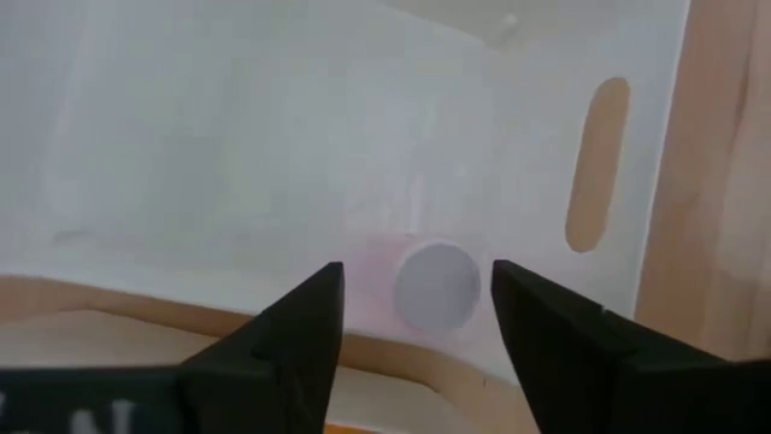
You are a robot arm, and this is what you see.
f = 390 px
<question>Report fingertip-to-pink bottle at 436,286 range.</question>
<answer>~0.3 in</answer>
